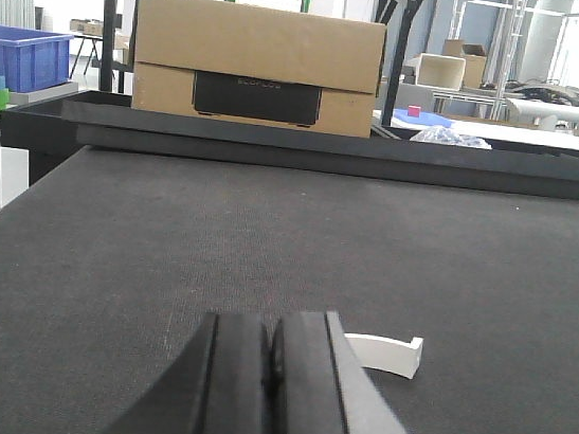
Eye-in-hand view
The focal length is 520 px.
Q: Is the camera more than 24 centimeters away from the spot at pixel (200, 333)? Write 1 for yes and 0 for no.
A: 0
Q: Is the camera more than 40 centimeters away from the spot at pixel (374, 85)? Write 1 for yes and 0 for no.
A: 1
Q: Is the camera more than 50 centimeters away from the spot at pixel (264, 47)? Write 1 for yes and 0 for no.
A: 1
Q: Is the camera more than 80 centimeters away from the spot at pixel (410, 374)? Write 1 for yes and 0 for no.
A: 0
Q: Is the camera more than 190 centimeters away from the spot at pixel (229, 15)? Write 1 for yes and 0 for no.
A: 0
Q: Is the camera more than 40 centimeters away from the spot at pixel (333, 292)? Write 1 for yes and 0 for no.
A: 1
